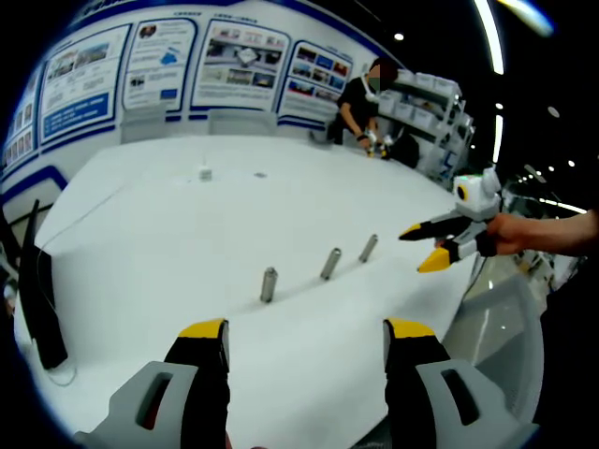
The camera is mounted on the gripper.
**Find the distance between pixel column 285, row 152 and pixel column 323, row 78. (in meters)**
The distance is about 1.998m.

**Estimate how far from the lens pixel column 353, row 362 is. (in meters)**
Estimated at 0.197m.

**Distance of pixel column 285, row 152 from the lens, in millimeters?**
I'd say 870mm.

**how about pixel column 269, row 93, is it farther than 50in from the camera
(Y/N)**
Y.

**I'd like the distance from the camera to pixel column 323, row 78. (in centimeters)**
Close to 202.0cm.

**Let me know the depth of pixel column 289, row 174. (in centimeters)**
63.2cm or so.

